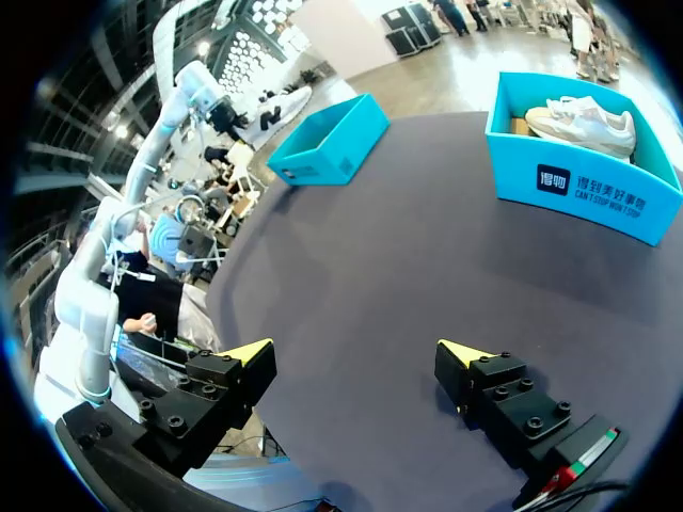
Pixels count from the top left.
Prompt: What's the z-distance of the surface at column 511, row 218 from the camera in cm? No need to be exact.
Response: Around 31 cm

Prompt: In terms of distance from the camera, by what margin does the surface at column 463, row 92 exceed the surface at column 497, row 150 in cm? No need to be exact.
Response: Around 160 cm

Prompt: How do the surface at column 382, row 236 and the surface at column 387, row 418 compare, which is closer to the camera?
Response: The surface at column 387, row 418

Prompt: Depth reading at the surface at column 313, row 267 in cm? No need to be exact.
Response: Around 53 cm

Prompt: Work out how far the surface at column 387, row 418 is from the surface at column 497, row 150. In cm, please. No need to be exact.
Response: Around 43 cm

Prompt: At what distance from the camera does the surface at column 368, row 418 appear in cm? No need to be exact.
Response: Around 30 cm

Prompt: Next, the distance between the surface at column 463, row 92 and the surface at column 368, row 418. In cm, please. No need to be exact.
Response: Around 301 cm

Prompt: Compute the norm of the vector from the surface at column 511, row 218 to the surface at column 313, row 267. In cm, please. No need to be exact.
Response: Around 44 cm

